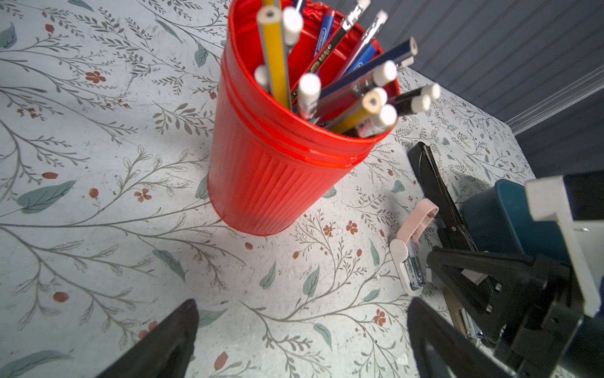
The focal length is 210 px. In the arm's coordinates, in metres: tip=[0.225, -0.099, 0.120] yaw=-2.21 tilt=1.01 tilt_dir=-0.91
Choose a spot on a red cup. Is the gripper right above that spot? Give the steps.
Red cup: pixel (277, 160)
Spot straight below the gripper: (249, 312)
Error right in the image ≈ -0.018 m, ignoring height (the point only appears right of the landing spot because of the viewpoint)
Error up in the image ≈ 0.061 m
Image right, in the arm's axes = (cos(yaw), sin(yaw)) = (cos(-2.21), sin(-2.21)) = (-0.597, -0.803)
Image up, in the arm's axes = (-sin(yaw), cos(yaw)) = (0.803, -0.597)
Move = error right × image right + error up × image up = -0.018 × (-0.597, -0.803) + 0.061 × (0.803, -0.597) = (0.060, -0.022) m
Goal = tip + move = (0.225, -0.099) + (0.060, -0.022) = (0.285, -0.121) m
Length of the move = √(0.060² + (-0.022)²) = 0.064 m
Lined up (within 0.02 m)? 0.064 ≥ 0.02, so no
